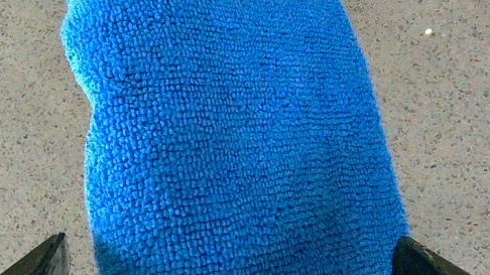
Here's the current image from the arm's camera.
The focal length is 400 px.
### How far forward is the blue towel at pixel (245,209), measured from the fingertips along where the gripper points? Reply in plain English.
Along where the gripper points, the separation between its tips and the blue towel at pixel (245,209) is 7mm.

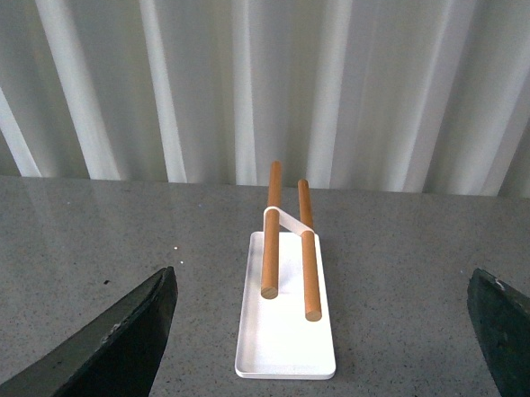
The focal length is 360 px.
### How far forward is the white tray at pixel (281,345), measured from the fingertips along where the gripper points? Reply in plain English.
Along where the gripper points, the separation between its tips and the white tray at pixel (281,345) is 193mm.

